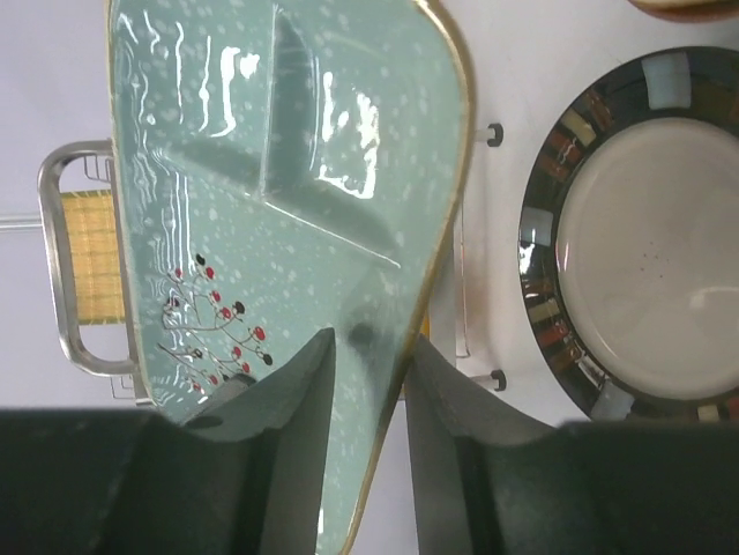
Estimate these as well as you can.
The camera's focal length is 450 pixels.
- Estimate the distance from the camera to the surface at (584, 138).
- around 29.5 cm
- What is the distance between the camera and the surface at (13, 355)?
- around 82.6 cm
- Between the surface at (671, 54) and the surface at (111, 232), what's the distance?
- around 75.2 cm
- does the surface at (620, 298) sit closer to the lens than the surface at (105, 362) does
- yes
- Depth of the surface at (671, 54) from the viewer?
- around 22.2 cm
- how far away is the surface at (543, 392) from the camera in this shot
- around 41.5 cm
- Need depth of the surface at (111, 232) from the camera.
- around 71.7 cm
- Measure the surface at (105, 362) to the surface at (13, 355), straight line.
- around 60.6 cm
